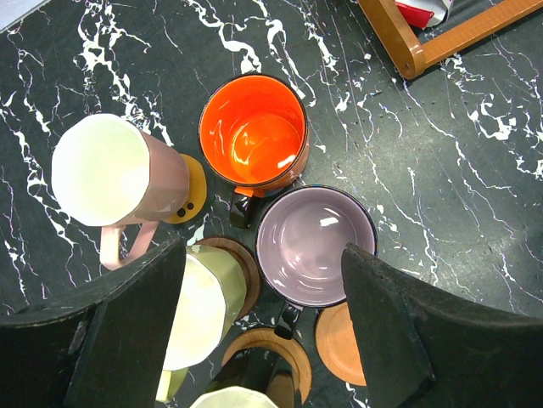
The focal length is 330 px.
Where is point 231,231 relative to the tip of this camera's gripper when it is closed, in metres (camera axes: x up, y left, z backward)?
(-0.007, 0.033, -0.196)

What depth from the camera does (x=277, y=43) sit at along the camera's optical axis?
348mm

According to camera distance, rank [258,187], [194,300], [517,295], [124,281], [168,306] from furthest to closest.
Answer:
1. [517,295]
2. [258,187]
3. [194,300]
4. [168,306]
5. [124,281]

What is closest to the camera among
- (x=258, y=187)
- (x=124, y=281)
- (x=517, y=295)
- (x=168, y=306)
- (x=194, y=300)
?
(x=124, y=281)

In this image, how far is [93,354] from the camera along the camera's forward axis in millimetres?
73

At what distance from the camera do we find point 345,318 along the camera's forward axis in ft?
1.04

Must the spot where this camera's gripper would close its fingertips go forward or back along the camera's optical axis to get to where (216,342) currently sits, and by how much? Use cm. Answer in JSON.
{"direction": "forward", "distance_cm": 7.2}

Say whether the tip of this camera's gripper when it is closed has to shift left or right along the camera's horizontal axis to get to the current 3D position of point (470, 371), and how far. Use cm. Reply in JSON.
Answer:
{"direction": "right", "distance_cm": 3.7}

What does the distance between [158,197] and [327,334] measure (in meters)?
0.20

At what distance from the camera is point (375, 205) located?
32.5 centimetres

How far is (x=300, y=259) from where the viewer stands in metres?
0.32

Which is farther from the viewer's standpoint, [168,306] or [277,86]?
[277,86]

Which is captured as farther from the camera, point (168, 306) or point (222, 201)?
point (222, 201)

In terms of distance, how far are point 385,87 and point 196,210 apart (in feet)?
0.75

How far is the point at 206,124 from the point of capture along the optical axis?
269 mm

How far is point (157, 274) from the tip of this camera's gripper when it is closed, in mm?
50

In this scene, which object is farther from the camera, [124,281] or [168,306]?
[168,306]

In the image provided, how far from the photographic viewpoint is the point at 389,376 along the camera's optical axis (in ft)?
0.29

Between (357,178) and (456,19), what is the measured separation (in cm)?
18.1

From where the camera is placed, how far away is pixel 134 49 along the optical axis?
1.224 ft

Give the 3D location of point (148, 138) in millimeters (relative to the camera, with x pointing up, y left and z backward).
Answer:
(51, 88, -250)

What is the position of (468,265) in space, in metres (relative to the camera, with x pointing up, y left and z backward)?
(-0.056, -0.191, -0.309)

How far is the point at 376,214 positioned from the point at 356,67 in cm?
14.9

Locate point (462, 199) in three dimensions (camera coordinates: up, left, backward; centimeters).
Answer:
(0.7, -18.7, -31.3)

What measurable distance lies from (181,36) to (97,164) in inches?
7.43

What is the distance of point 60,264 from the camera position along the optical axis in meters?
0.37

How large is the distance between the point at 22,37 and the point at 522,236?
58.5cm
